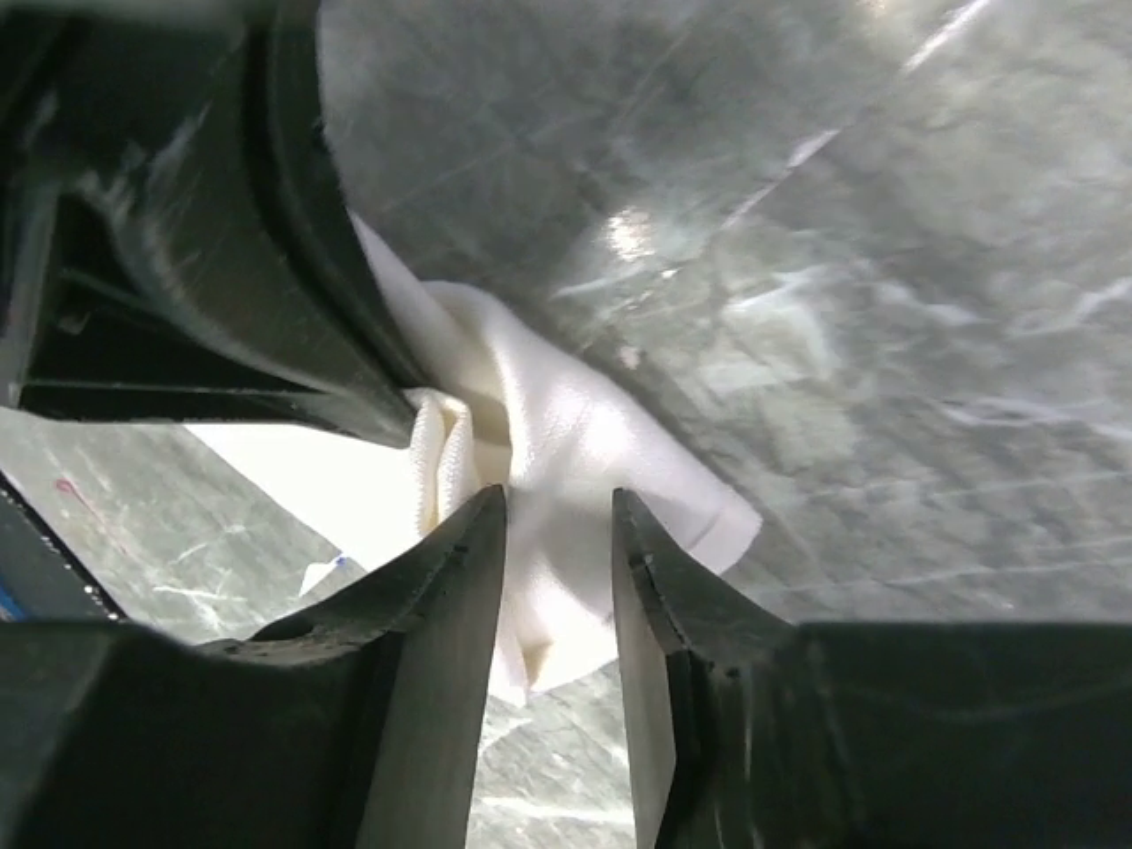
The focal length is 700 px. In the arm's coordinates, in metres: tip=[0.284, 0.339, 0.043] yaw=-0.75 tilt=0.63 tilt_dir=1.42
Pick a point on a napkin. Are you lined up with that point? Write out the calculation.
Napkin: pixel (566, 444)
Going straight down, the gripper lands at: (572, 488)
Offset right in the image ≈ -0.002 m
Offset up in the image ≈ 0.009 m
Image right, in the arm's axes = (cos(yaw), sin(yaw)) = (cos(-0.75), sin(-0.75)) = (0.732, -0.682)
Image up, in the arm's axes = (-sin(yaw), cos(yaw)) = (0.682, 0.732)
Move = offset right × image right + offset up × image up = -0.002 × (0.732, -0.682) + 0.009 × (0.682, 0.732) = (0.005, 0.008) m
Goal = tip + move = (0.284, 0.339) + (0.005, 0.008) = (0.289, 0.347) m
Length of the move = √(0.005² + 0.008²) = 0.009 m
Lined up (within 0.02 m)? 0.009 < 0.02, so yes
